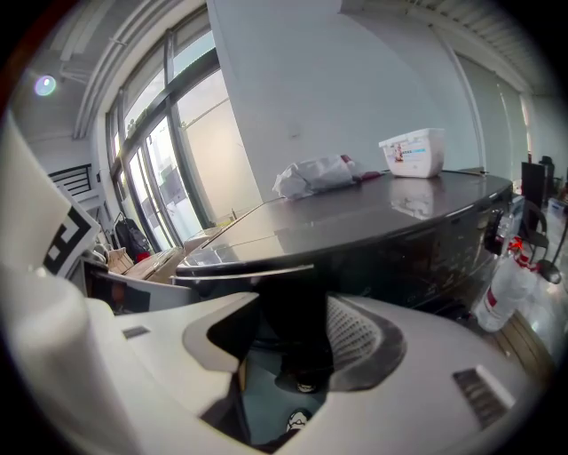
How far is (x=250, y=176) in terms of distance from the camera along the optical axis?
1.25 meters

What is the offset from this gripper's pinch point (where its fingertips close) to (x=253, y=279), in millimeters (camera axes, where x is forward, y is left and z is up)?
(3, 25, 5)

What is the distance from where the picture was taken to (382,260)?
91 mm

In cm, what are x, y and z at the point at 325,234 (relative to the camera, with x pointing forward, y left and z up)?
(11.2, -3.1, -0.8)

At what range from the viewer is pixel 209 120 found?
110.5 centimetres

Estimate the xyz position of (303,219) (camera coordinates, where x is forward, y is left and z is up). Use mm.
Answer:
(159, -17, 7)

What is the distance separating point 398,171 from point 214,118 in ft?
5.56

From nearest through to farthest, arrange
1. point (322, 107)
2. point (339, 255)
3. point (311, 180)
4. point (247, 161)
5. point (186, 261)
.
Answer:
point (339, 255)
point (186, 261)
point (311, 180)
point (322, 107)
point (247, 161)

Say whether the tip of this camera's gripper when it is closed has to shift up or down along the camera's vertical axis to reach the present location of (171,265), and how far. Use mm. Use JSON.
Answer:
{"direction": "down", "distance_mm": 111}

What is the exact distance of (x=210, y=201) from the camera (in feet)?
4.66

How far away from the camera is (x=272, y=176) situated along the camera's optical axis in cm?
94.1

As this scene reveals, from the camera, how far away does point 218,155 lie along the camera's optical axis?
4.005 feet

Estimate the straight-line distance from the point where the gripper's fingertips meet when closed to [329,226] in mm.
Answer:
73

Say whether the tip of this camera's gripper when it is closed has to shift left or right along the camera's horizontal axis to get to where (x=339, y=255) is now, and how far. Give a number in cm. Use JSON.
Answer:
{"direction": "right", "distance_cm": 4.5}

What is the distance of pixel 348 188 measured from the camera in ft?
0.97

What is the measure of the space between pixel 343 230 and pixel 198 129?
186.2 centimetres

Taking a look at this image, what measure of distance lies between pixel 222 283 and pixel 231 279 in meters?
0.01

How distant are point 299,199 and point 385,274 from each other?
10.96 inches

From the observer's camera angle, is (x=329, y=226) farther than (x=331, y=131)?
No

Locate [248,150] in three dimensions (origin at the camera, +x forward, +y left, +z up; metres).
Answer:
(0.891, 0.301, 0.550)

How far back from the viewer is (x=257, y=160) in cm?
91.1

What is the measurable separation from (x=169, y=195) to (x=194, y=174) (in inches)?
23.47

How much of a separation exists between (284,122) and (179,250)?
1003 millimetres

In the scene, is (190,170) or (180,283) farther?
(190,170)

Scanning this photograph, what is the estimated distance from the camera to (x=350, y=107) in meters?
0.70

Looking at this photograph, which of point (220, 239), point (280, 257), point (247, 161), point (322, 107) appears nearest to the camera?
point (280, 257)

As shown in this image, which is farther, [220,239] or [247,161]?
[247,161]
